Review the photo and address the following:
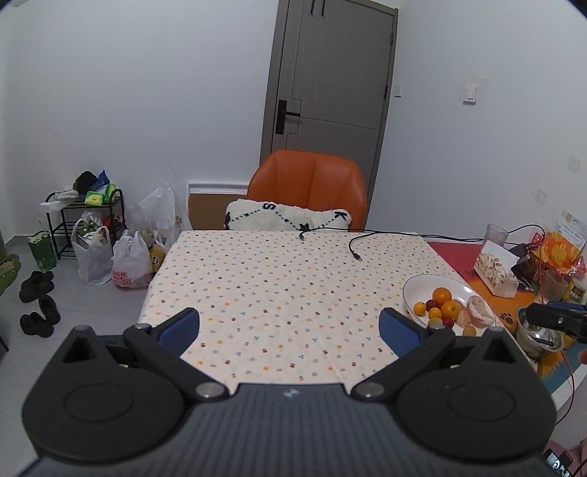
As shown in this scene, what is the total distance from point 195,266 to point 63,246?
202.6 centimetres

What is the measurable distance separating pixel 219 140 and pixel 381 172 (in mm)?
1181

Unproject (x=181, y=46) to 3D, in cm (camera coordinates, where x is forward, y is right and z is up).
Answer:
(131.1, -71.2, 128.7)

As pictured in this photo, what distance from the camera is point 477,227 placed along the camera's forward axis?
104.6 cm

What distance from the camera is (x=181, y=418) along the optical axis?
48mm

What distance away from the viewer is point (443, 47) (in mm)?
1061

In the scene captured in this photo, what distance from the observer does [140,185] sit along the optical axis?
169.8cm

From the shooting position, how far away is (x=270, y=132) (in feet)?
5.63

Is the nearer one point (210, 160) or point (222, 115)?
point (222, 115)

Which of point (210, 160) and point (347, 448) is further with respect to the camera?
point (210, 160)

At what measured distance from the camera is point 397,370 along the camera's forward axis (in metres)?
0.07

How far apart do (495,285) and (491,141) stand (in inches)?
30.52

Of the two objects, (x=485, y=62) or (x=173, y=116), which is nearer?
(x=485, y=62)

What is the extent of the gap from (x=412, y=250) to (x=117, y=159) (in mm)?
1881

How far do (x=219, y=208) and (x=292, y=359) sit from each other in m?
1.56

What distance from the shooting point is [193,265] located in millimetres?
535

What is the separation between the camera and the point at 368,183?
79.53 inches

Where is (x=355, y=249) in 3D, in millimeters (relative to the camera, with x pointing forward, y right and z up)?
(686, 165, -11)

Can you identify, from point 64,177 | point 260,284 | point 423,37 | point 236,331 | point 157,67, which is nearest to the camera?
point 236,331

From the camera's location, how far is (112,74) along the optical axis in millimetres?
1272

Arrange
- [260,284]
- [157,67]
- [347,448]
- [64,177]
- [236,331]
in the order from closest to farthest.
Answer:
[347,448]
[236,331]
[260,284]
[157,67]
[64,177]

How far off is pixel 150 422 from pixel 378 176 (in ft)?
6.93

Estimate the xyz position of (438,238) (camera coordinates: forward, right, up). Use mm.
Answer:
(843, 510, 24)
